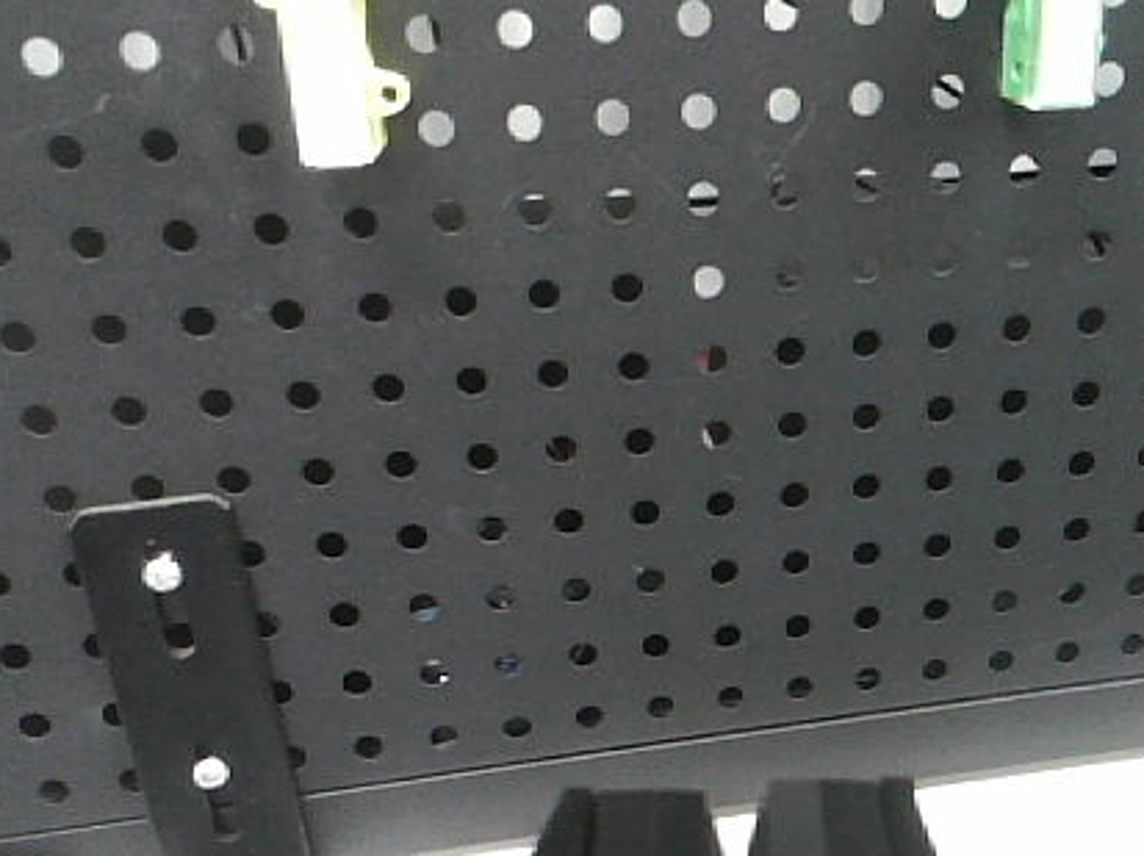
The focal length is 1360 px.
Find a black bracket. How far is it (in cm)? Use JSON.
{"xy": [198, 716], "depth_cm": 27.6}
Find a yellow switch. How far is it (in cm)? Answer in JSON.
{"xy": [336, 51], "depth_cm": 22.5}
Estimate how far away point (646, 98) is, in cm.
24.7
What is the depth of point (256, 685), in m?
0.276
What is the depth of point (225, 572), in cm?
26.6
